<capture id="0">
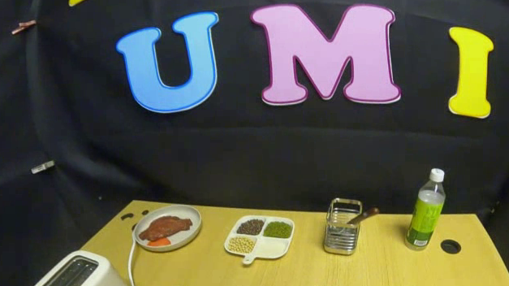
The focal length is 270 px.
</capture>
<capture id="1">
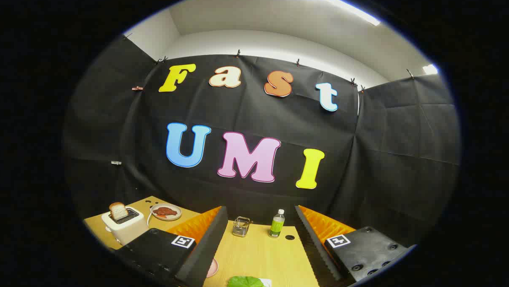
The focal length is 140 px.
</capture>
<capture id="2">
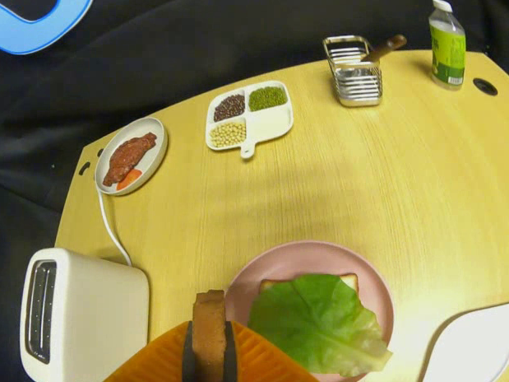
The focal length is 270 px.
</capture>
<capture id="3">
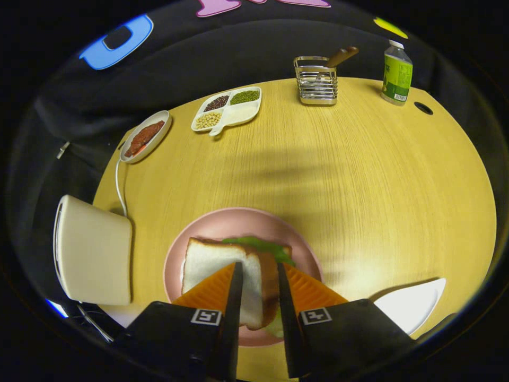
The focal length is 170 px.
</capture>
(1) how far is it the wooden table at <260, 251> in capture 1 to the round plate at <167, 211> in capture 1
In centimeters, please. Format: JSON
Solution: {"estimate_cm": 59.2}
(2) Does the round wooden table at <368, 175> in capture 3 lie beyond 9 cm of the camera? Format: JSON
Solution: {"estimate": true}
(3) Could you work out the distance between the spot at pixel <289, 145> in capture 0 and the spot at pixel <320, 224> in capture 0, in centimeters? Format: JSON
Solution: {"estimate_cm": 25.3}
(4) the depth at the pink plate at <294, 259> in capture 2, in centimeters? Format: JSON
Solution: {"estimate_cm": 29.6}
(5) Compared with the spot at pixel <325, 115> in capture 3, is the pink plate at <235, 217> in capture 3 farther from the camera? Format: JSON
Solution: {"estimate": false}
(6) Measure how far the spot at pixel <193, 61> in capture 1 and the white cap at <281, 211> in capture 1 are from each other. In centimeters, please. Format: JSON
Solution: {"estimate_cm": 138.3}
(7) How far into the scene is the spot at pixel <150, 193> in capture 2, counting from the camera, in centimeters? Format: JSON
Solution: {"estimate_cm": 47.4}
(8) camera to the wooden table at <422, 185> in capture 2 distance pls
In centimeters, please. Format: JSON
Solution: {"estimate_cm": 30.2}
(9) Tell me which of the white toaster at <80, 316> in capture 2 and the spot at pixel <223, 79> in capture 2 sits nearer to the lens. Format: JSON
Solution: {"estimate": "white toaster at <80, 316> in capture 2"}
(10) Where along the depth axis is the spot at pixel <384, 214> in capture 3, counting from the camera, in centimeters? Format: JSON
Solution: {"estimate_cm": 17.1}
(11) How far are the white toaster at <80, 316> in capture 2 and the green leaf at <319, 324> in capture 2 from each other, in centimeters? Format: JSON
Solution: {"estimate_cm": 25.5}
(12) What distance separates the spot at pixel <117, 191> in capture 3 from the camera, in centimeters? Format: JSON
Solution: {"estimate_cm": 38.1}
